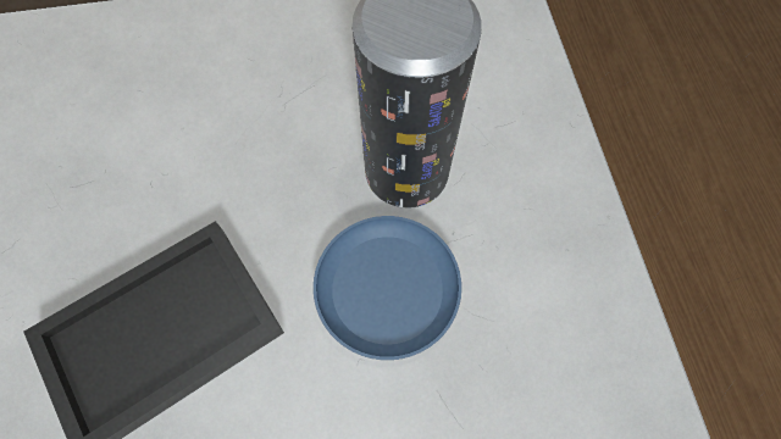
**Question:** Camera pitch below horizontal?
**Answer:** Approximately 67°.

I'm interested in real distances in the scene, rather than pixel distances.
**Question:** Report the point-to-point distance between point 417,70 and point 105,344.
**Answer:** Approximately 22.3 cm.

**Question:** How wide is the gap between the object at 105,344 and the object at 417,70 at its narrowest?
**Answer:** Approximately 8.9 cm.

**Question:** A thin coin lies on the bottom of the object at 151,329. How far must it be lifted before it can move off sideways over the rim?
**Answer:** Approximately 0.8 cm.

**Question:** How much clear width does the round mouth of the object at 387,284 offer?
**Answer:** Approximately 8.0 cm.

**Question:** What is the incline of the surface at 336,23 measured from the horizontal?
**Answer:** Approximately 0°.

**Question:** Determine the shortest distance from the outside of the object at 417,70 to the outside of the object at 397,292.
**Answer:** Approximately 1.0 cm.

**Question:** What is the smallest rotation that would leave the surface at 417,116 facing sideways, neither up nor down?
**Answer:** Approximately 0°.

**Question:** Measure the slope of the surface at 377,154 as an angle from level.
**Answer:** Approximately 90°.

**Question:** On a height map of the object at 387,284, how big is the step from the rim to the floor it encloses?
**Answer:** Approximately 0.9 cm.

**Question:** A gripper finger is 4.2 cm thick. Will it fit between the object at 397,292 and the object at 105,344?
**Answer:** No.

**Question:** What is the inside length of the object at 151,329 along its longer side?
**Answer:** Approximately 10.0 cm.

